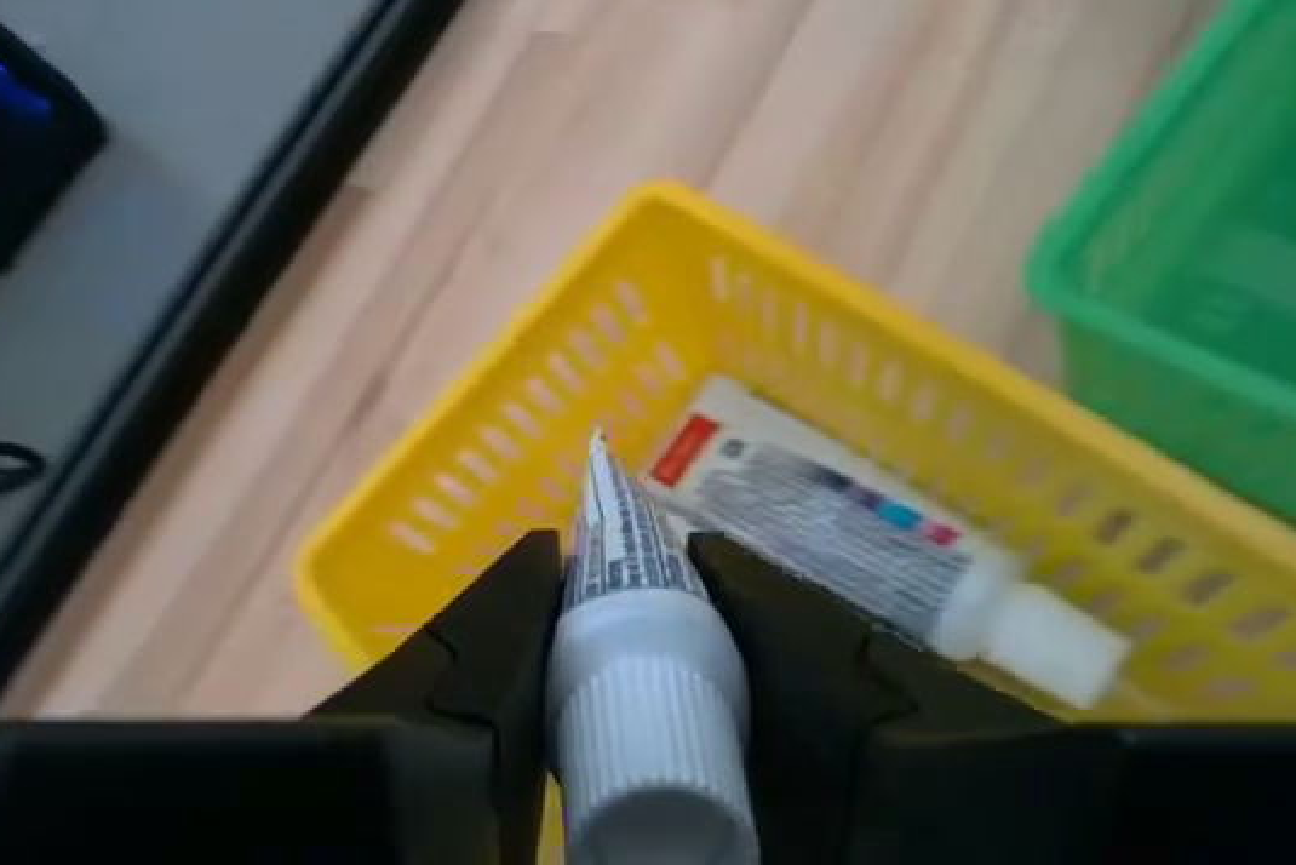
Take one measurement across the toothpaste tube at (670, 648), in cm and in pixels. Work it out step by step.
Physical span ≈ 1.9 cm
Endpoints: (551, 656), (735, 644)
Apparent span = √((735 - 551)² + (656 - 644)²) = 184 px
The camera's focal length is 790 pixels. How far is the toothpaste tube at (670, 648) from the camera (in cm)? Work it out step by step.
Depth = focal length × physical span / apparent span = 790 × 1.9 / 184 = 8.2 cm
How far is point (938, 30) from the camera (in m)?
0.217
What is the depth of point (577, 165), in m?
0.247
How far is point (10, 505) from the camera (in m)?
1.567
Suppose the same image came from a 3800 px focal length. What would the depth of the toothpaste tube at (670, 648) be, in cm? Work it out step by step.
Depth = focal length × physical span / apparent span = 3800 × 1.9 / 184 = 39.2 cm
